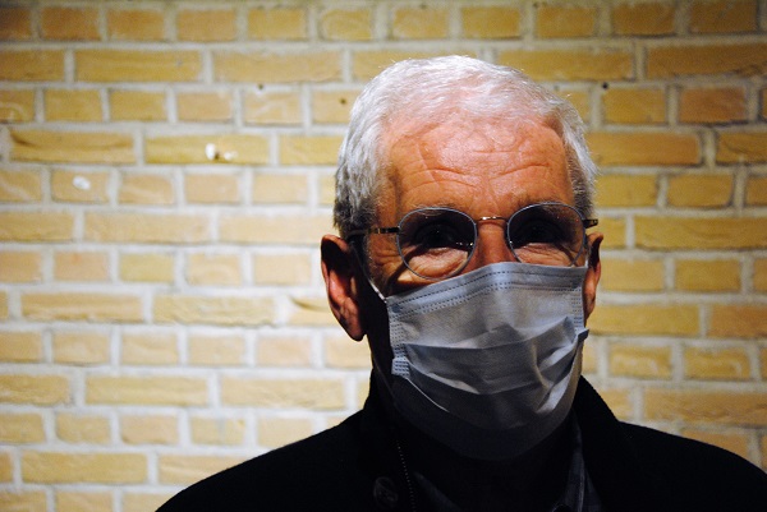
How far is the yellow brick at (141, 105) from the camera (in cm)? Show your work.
Edge pixels: (109, 105), (165, 106)
Physical span ≈ 9.7 cm
Span in pixels = sqrt((165 - 109)^2 + (106 - 105)^2) = 56 px
Focal length ≈ 1660 px
Distance = focal length * physical span / span in pixels = 1660 * 9.7 / 56 = 287.5 cm
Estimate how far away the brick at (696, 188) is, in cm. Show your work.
Edge pixels: (667, 190), (733, 190)
Physical span ≈ 10.0 cm
Span in pixels = 733 - 667 = 66 px
Distance = focal length * physical span / span in pixels = 1660 * 10.0 / 66 = 251.5 cm
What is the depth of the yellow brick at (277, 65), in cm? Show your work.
Edge pixels: (213, 67), (340, 66)
Physical span ≈ 21.4 cm
Span in pixels = sqrt((340 - 213)^2 + (67 - 66)^2) = 127 px
Distance = focal length * physical span / span in pixels = 1660 * 21.4 / 127 = 279.7 cm
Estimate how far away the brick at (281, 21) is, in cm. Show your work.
Edge pixels: (247, 23), (306, 23)
Physical span ≈ 10.0 cm
Span in pixels = 306 - 247 = 59 px
Distance = focal length * physical span / span in pixels = 1660 * 10.0 / 59 = 281.4 cm
